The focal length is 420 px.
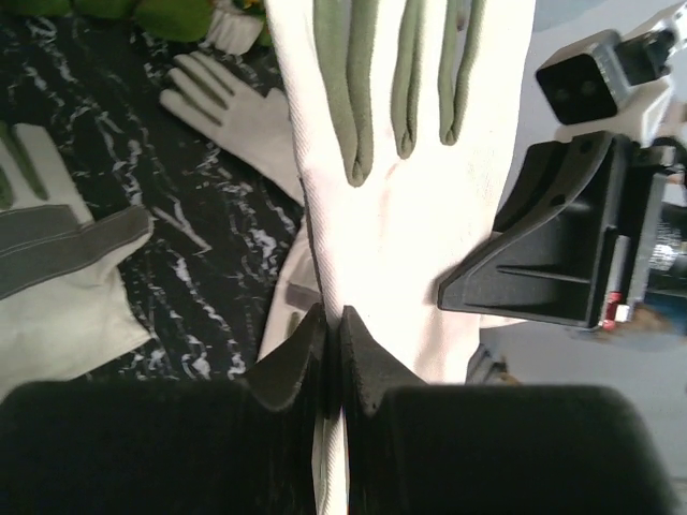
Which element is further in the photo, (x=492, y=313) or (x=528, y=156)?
(x=528, y=156)

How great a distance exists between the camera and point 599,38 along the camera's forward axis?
22.2 cm

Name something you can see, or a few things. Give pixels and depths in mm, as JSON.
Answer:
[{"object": "glove", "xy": [419, 215], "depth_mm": 178}]

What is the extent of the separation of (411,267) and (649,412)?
0.703 m

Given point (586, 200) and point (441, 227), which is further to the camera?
point (586, 200)

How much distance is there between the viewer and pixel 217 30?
0.627 m

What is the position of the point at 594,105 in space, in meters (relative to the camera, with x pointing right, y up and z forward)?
(0.147, 0.089, 0.236)

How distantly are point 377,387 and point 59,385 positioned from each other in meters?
0.054

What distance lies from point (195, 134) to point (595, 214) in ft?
1.628

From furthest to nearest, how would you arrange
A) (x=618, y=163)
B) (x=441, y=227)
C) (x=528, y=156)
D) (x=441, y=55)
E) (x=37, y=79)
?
(x=37, y=79), (x=528, y=156), (x=618, y=163), (x=441, y=227), (x=441, y=55)

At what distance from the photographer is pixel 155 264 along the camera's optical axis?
0.462 metres

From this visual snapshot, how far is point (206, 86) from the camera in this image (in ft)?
1.948

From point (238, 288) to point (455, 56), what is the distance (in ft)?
1.335

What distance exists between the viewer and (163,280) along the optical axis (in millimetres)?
462

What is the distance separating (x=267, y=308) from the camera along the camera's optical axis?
0.532m

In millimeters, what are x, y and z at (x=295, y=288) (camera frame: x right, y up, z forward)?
(-53, -36, 563)

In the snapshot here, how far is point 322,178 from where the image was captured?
5.34 inches

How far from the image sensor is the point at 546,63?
0.248 m
